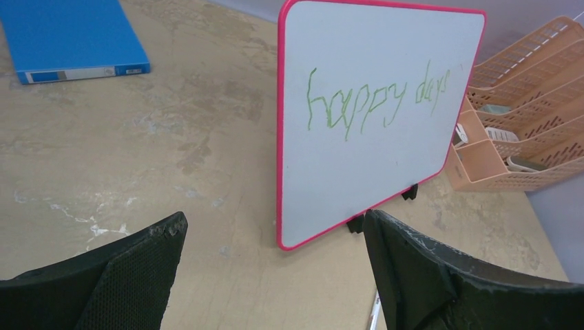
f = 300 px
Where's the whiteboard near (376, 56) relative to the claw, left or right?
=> right
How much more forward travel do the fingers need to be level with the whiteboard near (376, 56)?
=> ~25.8 centimetres
